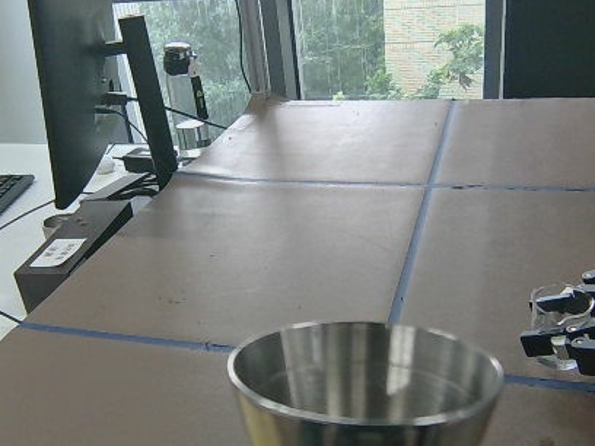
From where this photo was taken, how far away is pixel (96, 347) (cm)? 68.7
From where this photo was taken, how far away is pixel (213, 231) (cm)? 89.7
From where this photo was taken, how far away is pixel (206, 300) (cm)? 74.6
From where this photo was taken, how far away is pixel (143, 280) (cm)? 79.8
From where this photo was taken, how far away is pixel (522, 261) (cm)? 75.2
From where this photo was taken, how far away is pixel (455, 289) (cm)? 71.8
